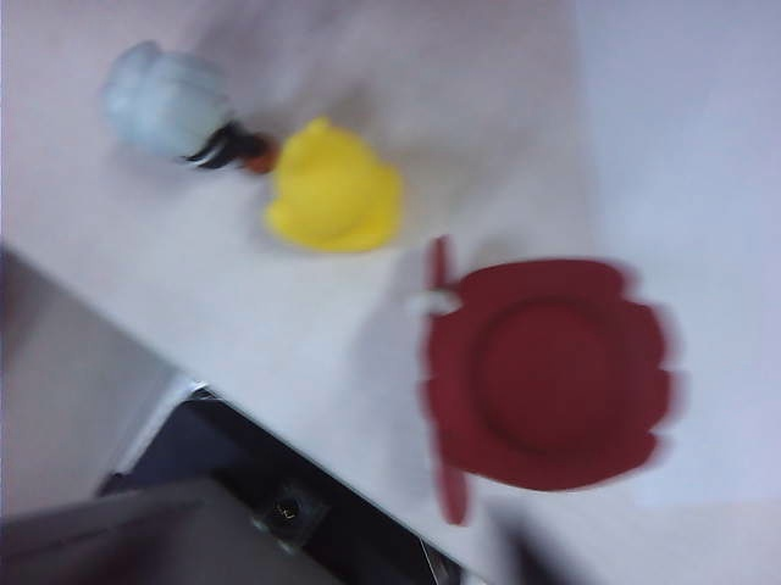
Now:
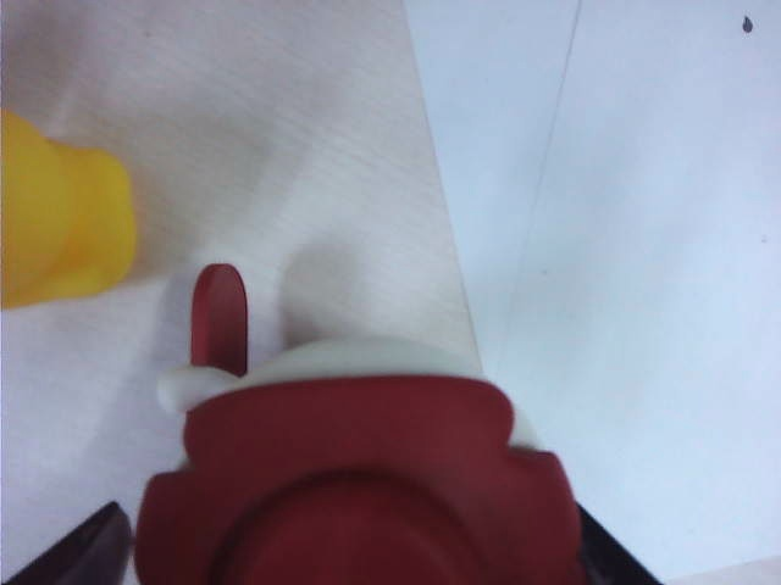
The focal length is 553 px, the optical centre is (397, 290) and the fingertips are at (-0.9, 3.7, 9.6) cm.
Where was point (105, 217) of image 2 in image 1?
[387, 200]
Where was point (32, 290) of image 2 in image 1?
[334, 240]
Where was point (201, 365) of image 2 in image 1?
[432, 288]
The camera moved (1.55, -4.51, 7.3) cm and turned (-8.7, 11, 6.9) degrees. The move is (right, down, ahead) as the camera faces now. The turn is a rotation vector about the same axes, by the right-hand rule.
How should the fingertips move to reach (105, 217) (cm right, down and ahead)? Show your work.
Same point in image 1: (387, 200)
Lens distortion: small
Without the rotation = (387, 200) rotated by (8.7, -11, -6.9) degrees = (260, 116)
Parallax in x = 260 − 105 = 155 px
Pixels from centre = 260 − 397 = -137 px
Depth = (focal length × move right − pixels from centre × move ahead) / parallax = (553 × 1.55 − (-137) × 7.3) / 155 = (857.15 − (-1000.1)) / 155 = 1857.25 / 155 = 12.0 cm
Right of the camera = (x − centre x) × depth / focal length = (105 − 397) × 12.0 / 553 = -6.3 cm
Down from the camera = (y − centre y) × depth / focal length = (217 − 290) × 12.0 / 553 = -1.6 cm
From the fingertips = (right, down, depth) − fingertips = (-6.3, -1.6, 12.0) − (-0.9, 3.7, 9.6) = (-5.4, -5.3, 2.4) cm
Would the fingertips close on that exact spot? no
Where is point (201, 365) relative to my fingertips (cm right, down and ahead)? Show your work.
Same point in image 1: (432, 288)
Lens distortion: small
Without the rotation = (432, 288) rotated by (8.7, -11, -6.9) degrees = (320, 205)
Parallax in y = 205 − 365 = -160 px
Pixels from centre = 205 − 290 = -85 px
Depth = (focal length × move down − pixels from centre × move ahead) / parallax = (553 × (-4.51) − (-85) × 7.3) / (-160) = (-2494.03 − (-620.5)) / (-160) = -1873.53 / (-160) = 11.7 cm
Right of the camera = (x − centre x) × depth / focal length = (201 − 397) × 11.7 / 553 = -4.1 cm
Down from the camera = (y − centre y) × depth / focal length = (365 − 290) × 11.7 / 553 = 1.6 cm
From the fingertips = (right, down, depth) − fingertips = (-4.1, 1.6, 11.7) − (-0.9, 3.7, 9.6) = (-3.2, -2.1, 2.1) cm
Would the fingertips close on that exact spot? no
